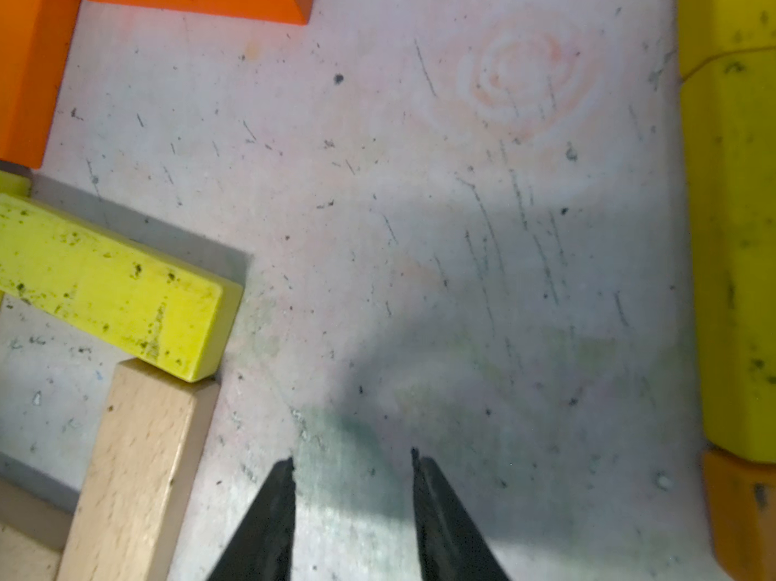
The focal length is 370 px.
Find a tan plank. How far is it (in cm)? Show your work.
Position in the image: (159, 410)
Edges: (89, 467), (188, 495)
Size in the image = √((188 - 89)² + (495 - 467)²) = 103 px
Actual size ≈ 3.3 cm
Distance = focal length · actual size / size in the image = 370 · 3.3 / 103 = 11.9 cm
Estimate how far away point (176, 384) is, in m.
0.115
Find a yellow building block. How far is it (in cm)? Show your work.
Position in the image: (122, 291)
Edges: (88, 331), (126, 239)
Size in the image = √((126 - 88)² + (331 - 239)²) = 100 px
Actual size ≈ 3.0 cm
Distance = focal length · actual size / size in the image = 370 · 3.0 / 100 = 11.1 cm
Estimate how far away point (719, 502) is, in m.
0.092
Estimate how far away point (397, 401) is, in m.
0.113
